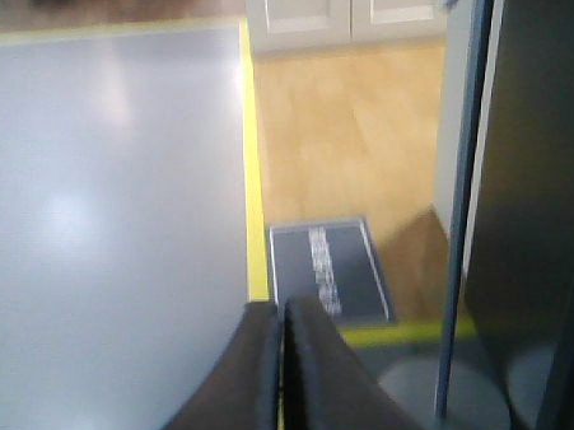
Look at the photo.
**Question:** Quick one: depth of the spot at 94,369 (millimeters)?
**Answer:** Its depth is about 1463 millimeters.

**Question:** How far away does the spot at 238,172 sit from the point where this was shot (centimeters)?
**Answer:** Roughly 204.2 centimeters from the viewpoint.

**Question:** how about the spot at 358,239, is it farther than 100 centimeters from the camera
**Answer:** Yes

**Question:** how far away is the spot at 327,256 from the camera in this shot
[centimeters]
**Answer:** Roughly 170.1 centimeters from the viewpoint.

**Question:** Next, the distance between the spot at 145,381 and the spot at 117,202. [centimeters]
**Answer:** It's about 72.8 centimeters.

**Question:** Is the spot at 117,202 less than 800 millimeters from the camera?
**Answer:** No

